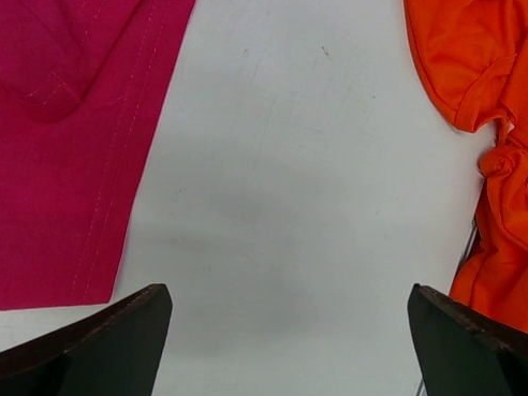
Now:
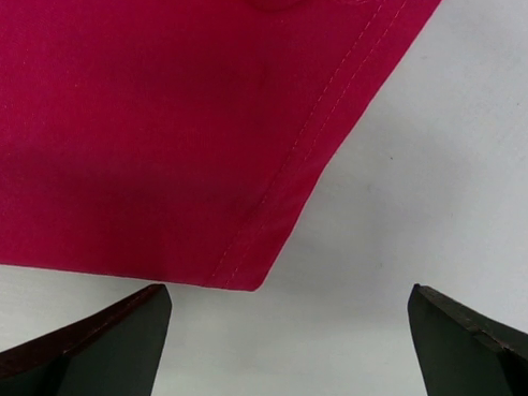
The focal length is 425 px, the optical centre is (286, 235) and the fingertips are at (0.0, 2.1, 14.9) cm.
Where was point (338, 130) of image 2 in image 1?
[128, 179]
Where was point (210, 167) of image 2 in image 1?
[44, 220]
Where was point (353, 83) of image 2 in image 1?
[126, 150]
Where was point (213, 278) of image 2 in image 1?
[72, 297]
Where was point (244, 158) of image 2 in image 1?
[66, 210]
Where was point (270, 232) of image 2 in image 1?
[104, 255]
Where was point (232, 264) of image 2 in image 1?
[83, 283]
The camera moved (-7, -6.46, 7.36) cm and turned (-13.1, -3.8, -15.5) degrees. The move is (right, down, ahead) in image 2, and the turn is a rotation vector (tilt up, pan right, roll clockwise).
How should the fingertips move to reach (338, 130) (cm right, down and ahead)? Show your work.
Same point in image 1: (128, 179)
Lens distortion: small
Without the rotation = (128, 179) rotated by (13.1, 3.8, 15.5) degrees = (184, 39)
Disparity in x = 184 - 338 = -154 px
Pixels from centre = 184 - 286 = -102 px
Depth = (focal length * move right - pixels from centre * move ahead) / disparity = (425 * (-7) - (-102) * 7.36) / (-154) = (-2975 - (-750.72)) / (-154) = -2224.28 / (-154) = 14.4 cm
Right of the camera = (x - centre x) * depth / focal length = (338 - 286) * 14.4 / 425 = 1.8 cm
Down from the camera = (y - centre y) * depth / focal length = (130 - 235) * 14.4 / 425 = -3.6 cm
From the fingertips = (right, down, depth) - fingertips = (1.8, -3.6, 14.4) - (0.0, 2.1, 14.9) = (1.8, -5.7, -0.5) cm
Between the fingers? no
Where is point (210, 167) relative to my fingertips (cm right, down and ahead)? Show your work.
Same point in image 1: (44, 220)
Lens distortion: small
Without the rotation = (44, 220) rotated by (13.1, 3.8, 15.5) degrees = (95, 61)
Disparity in x = 95 - 210 = -115 px
Pixels from centre = 95 - 286 = -191 px
Depth = (focal length * move right - pixels from centre * move ahead) / disparity = (425 * (-7) - (-191) * 7.36) / (-115) = (-2975 - (-1405.76)) / (-115) = -1569.24 / (-115) = 13.6 cm
Right of the camera = (x - centre x) * depth / focal length = (210 - 286) * 13.6 / 425 = -2.4 cm
Down from the camera = (y - centre y) * depth / focal length = (167 - 235) * 13.6 / 425 = -2.2 cm
From the fingertips = (right, down, depth) - fingertips = (-2.4, -2.2, 13.6) - (0.0, 2.1, 14.9) = (-2.4, -4.3, -1.3) cm
Between the fingers? no
